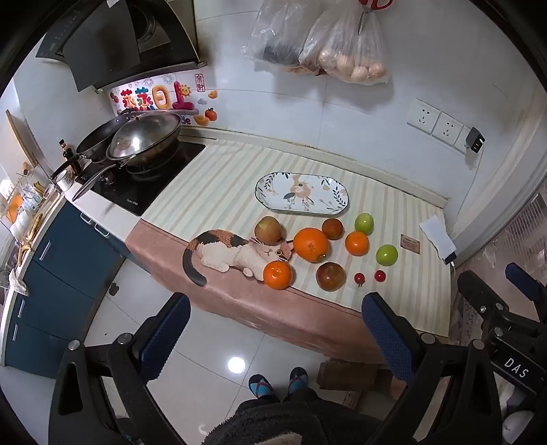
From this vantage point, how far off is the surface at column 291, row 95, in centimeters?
57.3 centimeters
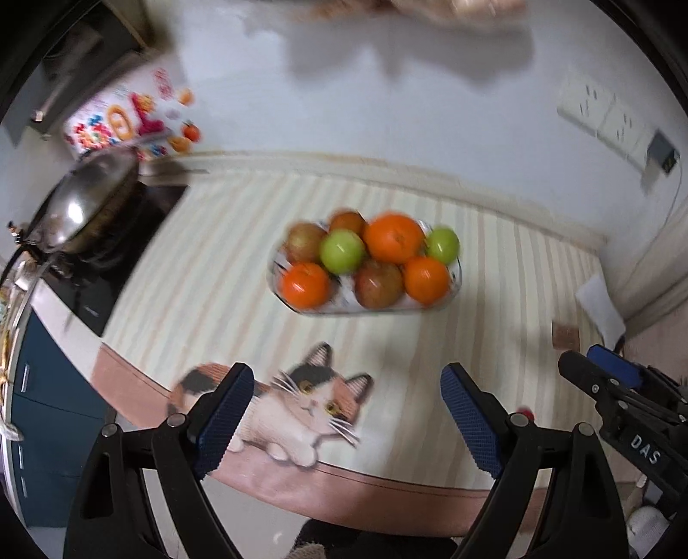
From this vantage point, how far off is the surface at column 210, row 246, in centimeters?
43.1 centimeters
